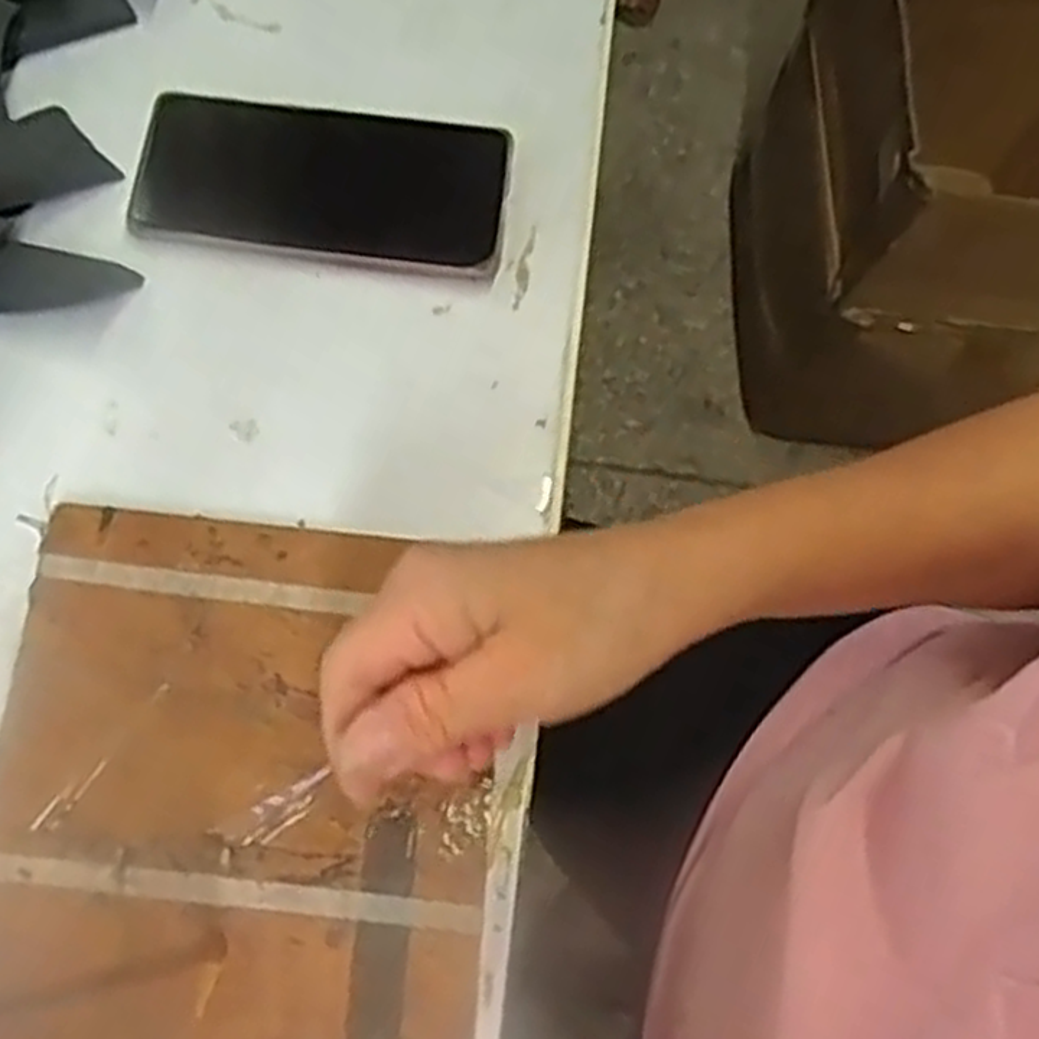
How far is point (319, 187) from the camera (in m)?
0.467
